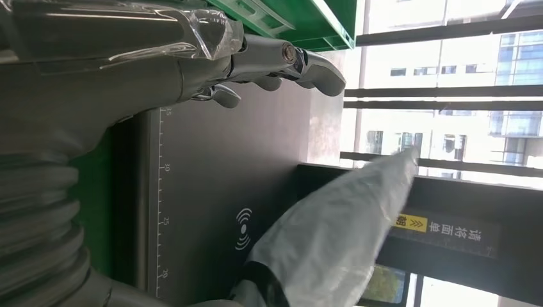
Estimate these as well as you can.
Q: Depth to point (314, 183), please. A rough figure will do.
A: Looks like 50 cm.
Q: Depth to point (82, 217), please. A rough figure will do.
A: Looks like 22 cm.
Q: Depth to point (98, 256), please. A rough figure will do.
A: Looks like 23 cm.
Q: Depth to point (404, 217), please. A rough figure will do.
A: Looks like 43 cm.
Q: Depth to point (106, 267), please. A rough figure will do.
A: Looks like 24 cm.
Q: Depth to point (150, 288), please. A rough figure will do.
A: Looks like 24 cm.
